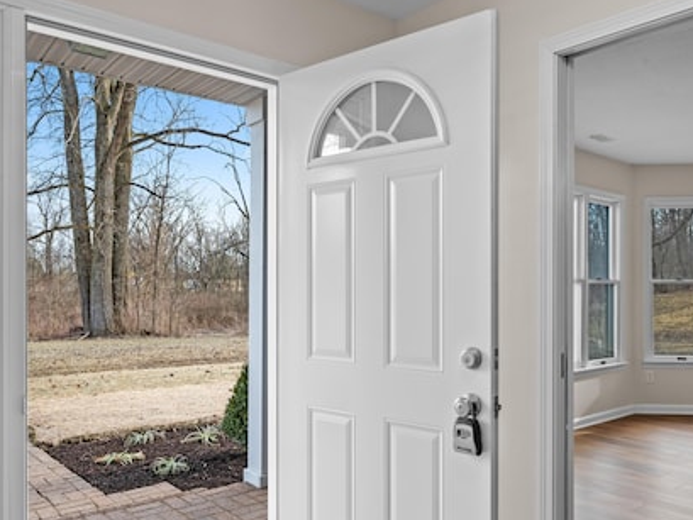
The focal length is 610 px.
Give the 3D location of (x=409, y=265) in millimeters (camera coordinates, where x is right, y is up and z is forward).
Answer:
(222, -20, 2158)

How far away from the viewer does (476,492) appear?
1931mm

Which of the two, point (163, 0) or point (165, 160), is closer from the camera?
point (163, 0)

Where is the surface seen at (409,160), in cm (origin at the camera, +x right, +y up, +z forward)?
(22, 35, 217)

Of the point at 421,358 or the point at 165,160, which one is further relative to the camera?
the point at 165,160

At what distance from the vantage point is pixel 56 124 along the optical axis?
5581 mm

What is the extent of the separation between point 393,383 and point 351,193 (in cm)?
73

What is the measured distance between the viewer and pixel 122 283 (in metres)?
5.90

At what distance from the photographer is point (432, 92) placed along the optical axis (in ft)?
6.99

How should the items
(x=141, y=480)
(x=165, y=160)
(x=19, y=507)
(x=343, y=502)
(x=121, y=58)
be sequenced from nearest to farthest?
(x=19, y=507) < (x=343, y=502) < (x=121, y=58) < (x=141, y=480) < (x=165, y=160)

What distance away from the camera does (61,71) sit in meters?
5.54

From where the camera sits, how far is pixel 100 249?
5.79m

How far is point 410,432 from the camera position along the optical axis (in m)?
2.12

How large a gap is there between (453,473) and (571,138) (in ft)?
4.56

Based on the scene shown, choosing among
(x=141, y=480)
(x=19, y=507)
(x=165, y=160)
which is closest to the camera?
(x=19, y=507)

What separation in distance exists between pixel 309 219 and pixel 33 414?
4239mm

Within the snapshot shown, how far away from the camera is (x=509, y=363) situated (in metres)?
2.51

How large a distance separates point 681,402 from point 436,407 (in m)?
6.00

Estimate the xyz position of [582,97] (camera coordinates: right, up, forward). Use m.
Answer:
(1.77, 1.22, 4.66)

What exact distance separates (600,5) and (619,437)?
181 inches

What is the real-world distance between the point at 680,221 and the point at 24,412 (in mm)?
7085

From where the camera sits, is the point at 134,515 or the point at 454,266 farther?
the point at 134,515

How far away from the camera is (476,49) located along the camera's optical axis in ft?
6.60
